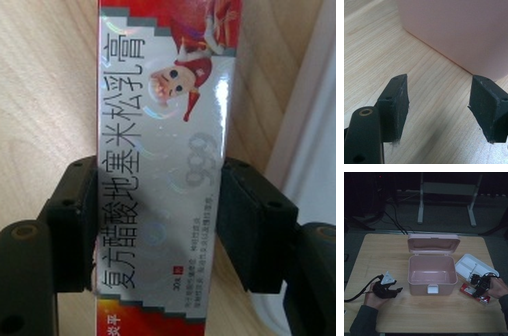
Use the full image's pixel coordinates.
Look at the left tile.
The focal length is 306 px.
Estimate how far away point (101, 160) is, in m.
0.090
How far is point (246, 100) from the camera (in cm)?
12.0
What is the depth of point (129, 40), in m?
0.082
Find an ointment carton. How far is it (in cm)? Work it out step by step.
Position in the image: (160, 155)
Endpoints: (98, 166), (220, 169)
Size in the image = √((220 - 98)² + (169 - 166)²) = 122 px
True size ≈ 3.5 cm
Distance = focal length · true size / size in the image = 306 · 3.5 / 122 = 8.8 cm
